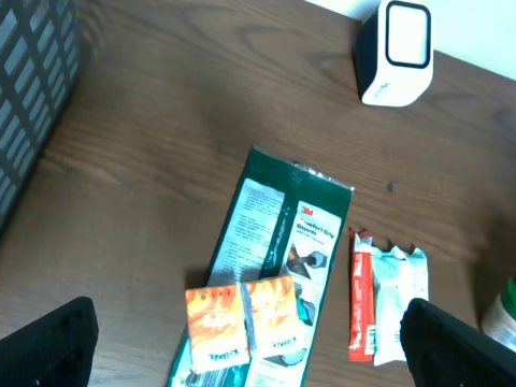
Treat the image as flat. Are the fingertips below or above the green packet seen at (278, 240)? Below.
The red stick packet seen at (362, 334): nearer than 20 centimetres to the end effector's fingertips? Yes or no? No.
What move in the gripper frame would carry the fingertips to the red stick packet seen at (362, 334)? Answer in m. Right: 0.132 metres, then down: 0.246 metres, then forward: 0.214 metres.
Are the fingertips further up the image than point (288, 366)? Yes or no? Yes.
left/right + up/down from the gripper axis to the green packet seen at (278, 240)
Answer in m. Right: 0.036 metres, then down: 0.152 metres.
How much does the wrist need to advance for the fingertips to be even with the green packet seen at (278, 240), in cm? 26.7 centimetres.
